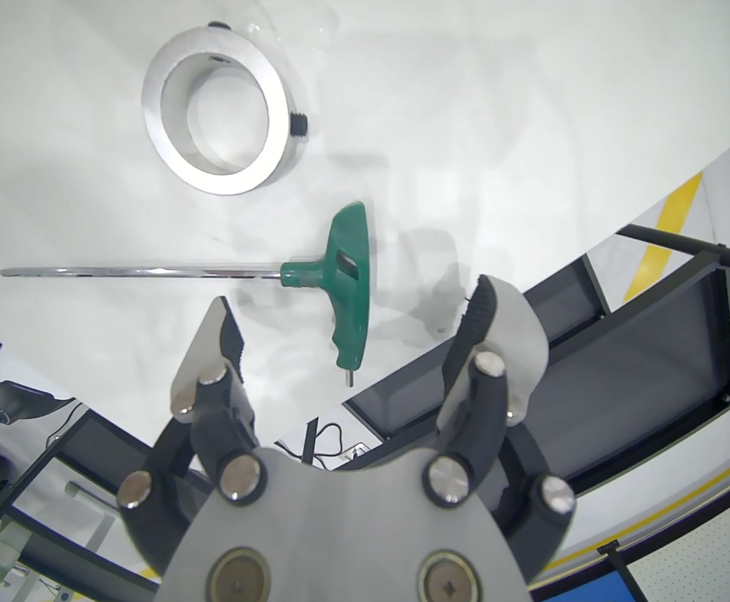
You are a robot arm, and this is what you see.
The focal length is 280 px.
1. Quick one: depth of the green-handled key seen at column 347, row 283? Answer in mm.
110 mm
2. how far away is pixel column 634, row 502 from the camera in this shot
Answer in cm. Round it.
143 cm
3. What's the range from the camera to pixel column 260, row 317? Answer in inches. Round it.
5 in
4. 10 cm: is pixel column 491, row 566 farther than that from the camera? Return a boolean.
false
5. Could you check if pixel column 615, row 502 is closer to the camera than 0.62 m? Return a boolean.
false
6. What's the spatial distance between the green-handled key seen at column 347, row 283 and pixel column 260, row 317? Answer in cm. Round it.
5 cm
